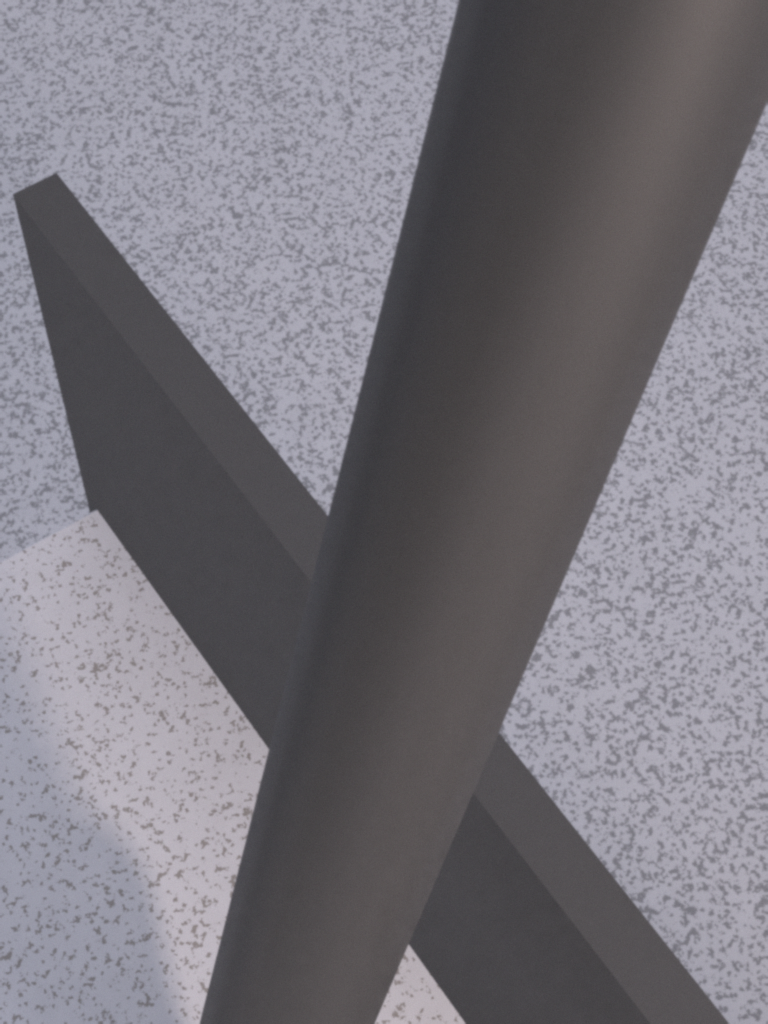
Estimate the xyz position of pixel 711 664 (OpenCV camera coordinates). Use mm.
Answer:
(289, 135, 1831)

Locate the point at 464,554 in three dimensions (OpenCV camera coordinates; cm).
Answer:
(1.4, 0.8, 37.3)

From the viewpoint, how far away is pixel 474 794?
68.1cm

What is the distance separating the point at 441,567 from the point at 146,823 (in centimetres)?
56.2

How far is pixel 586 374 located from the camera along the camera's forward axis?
0.333 metres

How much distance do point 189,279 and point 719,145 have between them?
1.811 metres

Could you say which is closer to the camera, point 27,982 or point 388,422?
point 388,422

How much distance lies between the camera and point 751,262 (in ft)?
6.838

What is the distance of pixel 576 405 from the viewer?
0.340 m

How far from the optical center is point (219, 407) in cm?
77.0

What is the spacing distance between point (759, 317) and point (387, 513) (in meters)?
1.722

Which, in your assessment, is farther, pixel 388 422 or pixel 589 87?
pixel 388 422

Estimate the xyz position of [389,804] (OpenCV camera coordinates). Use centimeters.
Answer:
(0.1, 6.3, 44.8)

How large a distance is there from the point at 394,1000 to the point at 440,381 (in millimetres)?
570

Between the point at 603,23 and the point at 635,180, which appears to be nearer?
the point at 603,23

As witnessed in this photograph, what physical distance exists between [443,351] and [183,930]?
59.2 centimetres

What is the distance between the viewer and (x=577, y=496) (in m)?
0.366

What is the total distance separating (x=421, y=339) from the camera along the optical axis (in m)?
0.340

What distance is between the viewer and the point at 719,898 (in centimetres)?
171.0

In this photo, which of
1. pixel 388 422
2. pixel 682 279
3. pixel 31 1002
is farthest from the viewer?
pixel 31 1002

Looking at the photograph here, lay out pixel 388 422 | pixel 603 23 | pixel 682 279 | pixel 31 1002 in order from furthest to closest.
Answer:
pixel 31 1002 → pixel 388 422 → pixel 682 279 → pixel 603 23

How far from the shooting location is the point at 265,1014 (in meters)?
0.548
